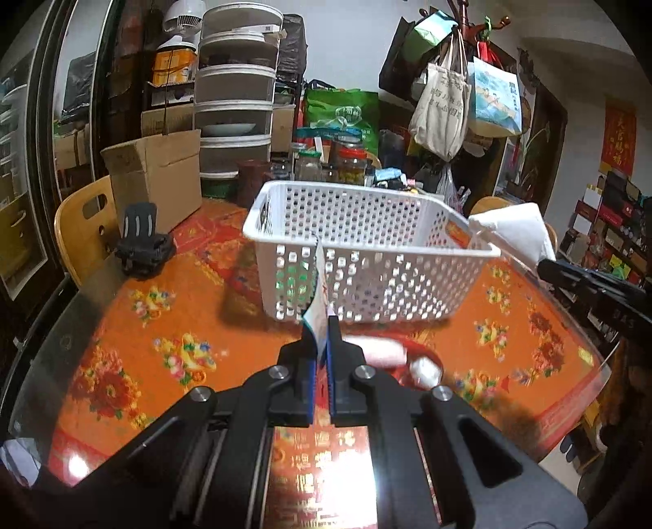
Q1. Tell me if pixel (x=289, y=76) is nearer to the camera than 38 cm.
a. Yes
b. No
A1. b

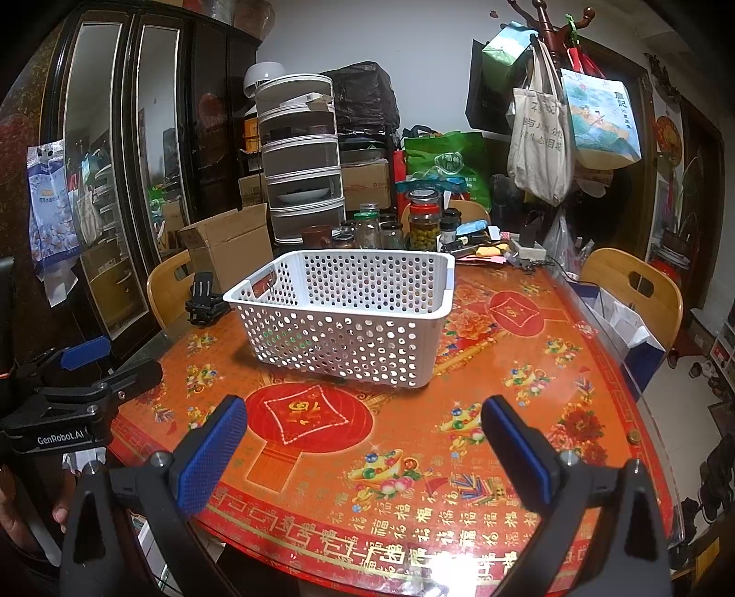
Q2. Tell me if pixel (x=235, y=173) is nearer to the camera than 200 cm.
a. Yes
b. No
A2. a

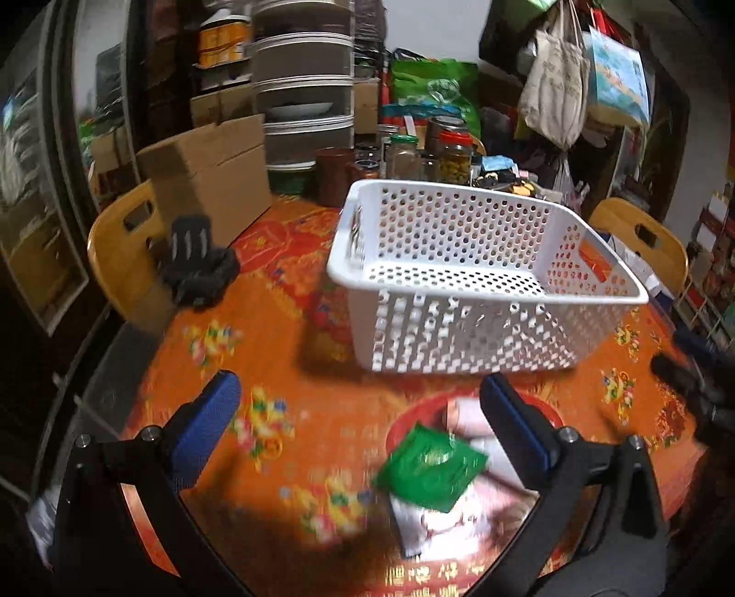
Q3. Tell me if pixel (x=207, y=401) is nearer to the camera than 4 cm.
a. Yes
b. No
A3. b

